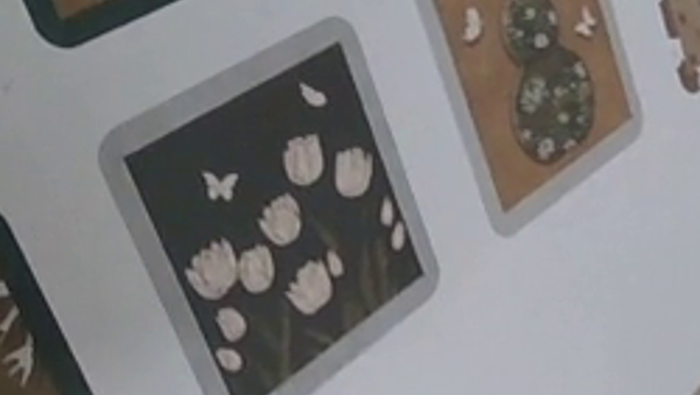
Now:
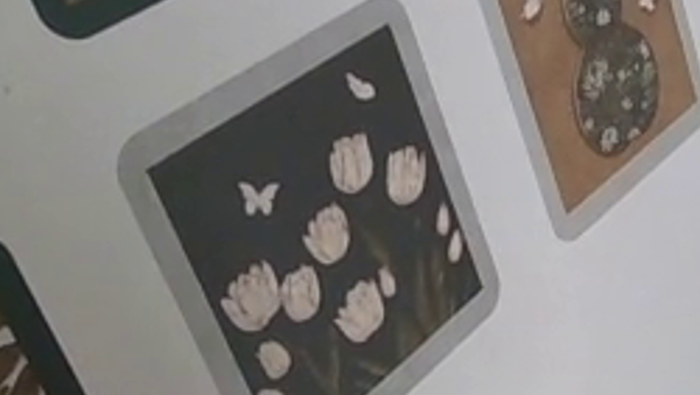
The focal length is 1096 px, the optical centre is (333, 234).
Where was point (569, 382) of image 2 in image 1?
[495, 346]
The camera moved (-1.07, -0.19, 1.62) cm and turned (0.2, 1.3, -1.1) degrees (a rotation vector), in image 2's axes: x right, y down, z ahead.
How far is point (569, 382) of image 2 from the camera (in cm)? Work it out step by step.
Match in image 1: (495, 346)
Lens distortion: small
Without the rotation = (495, 346) rotated by (-0.2, -1.3, 1.1) degrees = (468, 352)
Disparity in x = 468 - 569 = -101 px
Pixels from centre = 468 - 333 = 135 px
Depth = (focal length * move right - pixels from centre * move ahead) / disparity = (1096 * (-1.07) - 135 * 1.62) / (-101) = (-1172.72 - 218.7) / (-101) = -1391.42 / (-101) = 13.8 cm
